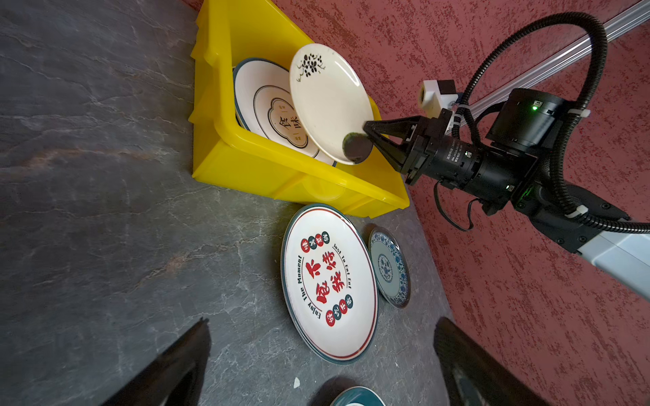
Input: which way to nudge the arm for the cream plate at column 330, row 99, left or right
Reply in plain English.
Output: Compared with the jaws, the cream plate at column 330, row 99 is off to the right.
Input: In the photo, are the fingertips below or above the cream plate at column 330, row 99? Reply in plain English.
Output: The fingertips appear below the cream plate at column 330, row 99 in the photo.
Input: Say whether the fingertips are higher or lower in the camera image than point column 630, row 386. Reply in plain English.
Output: In the camera image, the fingertips appear higher than point column 630, row 386.
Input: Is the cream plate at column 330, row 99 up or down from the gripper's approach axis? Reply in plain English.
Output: For pointing at the cream plate at column 330, row 99, the required vertical shift in the end effector's frame is up.
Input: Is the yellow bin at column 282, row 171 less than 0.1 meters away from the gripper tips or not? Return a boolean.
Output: false
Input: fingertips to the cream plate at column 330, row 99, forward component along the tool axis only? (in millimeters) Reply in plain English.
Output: Moving straight along its axis, the tool tip reaches the level of the cream plate at column 330, row 99 after 273 millimeters.
